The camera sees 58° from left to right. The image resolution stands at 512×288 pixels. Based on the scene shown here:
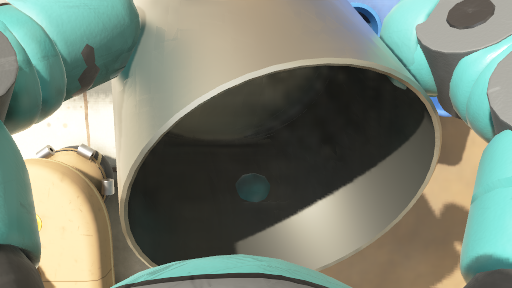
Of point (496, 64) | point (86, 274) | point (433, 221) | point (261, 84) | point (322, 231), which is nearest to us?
point (496, 64)

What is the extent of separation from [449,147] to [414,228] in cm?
5.7

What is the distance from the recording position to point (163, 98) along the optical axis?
0.277ft

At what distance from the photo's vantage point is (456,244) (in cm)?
30.5

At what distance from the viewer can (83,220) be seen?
0.939m

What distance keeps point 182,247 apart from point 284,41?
0.212ft

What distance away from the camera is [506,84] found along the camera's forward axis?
2.97 inches

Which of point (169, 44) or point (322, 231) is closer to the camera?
point (169, 44)

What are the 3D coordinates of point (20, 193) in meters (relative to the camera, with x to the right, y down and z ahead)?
(-0.034, 0.007, 0.067)

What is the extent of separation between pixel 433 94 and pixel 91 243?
0.946m

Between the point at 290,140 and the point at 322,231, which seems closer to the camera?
the point at 322,231

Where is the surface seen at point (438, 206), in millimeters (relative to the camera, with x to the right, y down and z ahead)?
(118, 40, 302)

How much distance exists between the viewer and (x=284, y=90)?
15.9cm

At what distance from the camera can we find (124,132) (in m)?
0.094

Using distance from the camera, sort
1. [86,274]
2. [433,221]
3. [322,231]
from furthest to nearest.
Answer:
[86,274] → [433,221] → [322,231]

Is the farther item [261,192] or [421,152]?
[261,192]

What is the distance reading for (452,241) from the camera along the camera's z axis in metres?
0.305

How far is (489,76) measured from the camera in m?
0.081

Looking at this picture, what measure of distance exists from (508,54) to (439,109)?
15.1 cm

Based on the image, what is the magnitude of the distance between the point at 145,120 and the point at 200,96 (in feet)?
0.046

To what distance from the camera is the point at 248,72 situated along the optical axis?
0.077 m

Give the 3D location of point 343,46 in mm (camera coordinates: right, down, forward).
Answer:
(16, -17, 83)

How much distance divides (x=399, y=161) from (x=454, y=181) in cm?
20.0
